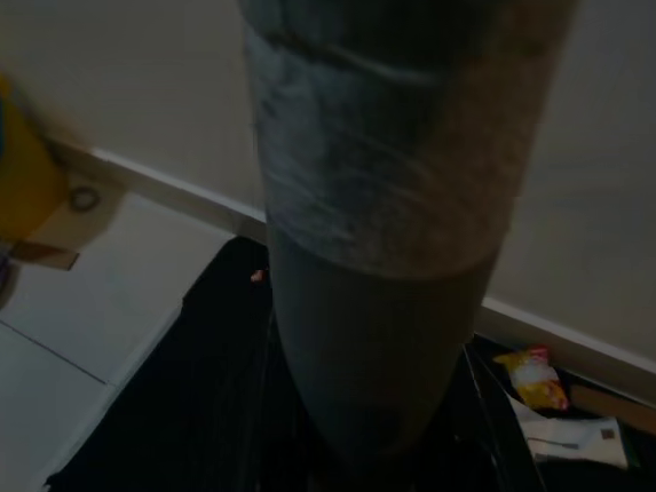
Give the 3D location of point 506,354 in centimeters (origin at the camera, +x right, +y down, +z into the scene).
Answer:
(28.9, 17.5, 75.0)

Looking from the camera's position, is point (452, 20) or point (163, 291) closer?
point (452, 20)

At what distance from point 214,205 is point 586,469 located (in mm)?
727

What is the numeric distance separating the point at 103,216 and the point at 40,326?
0.766ft

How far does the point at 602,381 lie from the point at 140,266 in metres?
0.802

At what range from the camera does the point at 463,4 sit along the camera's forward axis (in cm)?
4.3

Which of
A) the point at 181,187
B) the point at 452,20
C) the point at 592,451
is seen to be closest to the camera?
the point at 452,20

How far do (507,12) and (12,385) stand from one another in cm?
92.4

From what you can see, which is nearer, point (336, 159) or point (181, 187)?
point (336, 159)

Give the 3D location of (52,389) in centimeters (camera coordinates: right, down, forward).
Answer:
(-44.6, 23.2, 75.0)

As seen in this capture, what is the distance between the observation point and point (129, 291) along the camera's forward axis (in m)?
0.831

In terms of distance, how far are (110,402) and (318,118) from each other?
0.809 meters

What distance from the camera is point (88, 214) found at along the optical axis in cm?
92.0

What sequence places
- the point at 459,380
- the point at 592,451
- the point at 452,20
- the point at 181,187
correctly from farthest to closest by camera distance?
the point at 181,187 → the point at 592,451 → the point at 459,380 → the point at 452,20

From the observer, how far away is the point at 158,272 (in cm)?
84.9

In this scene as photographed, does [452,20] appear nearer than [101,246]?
Yes

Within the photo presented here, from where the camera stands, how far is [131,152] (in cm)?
87.4

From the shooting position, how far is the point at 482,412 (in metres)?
0.067

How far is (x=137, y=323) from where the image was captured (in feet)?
2.626

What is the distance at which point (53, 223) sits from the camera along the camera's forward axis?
2.985 feet

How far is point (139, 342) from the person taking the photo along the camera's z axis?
783 mm

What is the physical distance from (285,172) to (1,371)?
0.918 m

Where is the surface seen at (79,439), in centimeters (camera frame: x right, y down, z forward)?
(-37.7, 29.5, 70.3)
